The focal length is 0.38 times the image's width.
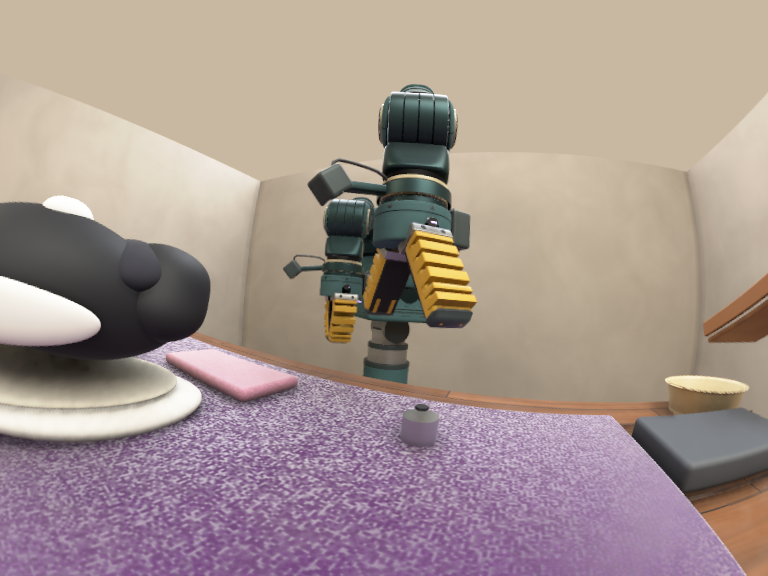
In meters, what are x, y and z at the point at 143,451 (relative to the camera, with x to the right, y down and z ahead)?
(-0.187, 0.127, 0.144)

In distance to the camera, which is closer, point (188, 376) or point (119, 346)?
point (119, 346)

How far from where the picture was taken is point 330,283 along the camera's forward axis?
447mm

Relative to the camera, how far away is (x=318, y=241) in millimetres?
2091

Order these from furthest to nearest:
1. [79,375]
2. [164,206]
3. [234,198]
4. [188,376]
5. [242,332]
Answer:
1. [242,332]
2. [234,198]
3. [164,206]
4. [188,376]
5. [79,375]

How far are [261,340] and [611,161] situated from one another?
2.93 metres

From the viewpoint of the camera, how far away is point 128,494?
0.310 feet

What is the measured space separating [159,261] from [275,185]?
8.016ft

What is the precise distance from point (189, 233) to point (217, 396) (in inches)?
79.41

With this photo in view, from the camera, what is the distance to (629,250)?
128.5 cm

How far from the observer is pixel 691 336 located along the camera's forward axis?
41.59 inches

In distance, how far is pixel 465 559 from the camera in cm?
10.1

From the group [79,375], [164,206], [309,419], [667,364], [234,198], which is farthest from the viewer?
[234,198]

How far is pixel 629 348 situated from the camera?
4.098ft

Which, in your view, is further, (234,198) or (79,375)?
(234,198)

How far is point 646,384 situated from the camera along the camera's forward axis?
3.847 feet

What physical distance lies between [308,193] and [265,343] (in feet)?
4.17

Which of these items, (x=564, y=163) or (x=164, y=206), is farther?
(x=164, y=206)

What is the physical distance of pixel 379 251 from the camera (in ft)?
0.92

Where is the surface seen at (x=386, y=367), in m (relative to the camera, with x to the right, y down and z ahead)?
(0.008, 0.261, 0.926)

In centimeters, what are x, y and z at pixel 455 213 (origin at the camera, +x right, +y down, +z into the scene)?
(6.7, -7.0, 26.0)

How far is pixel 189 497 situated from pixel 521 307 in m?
1.69

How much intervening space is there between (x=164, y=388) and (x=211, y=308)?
85.32 inches
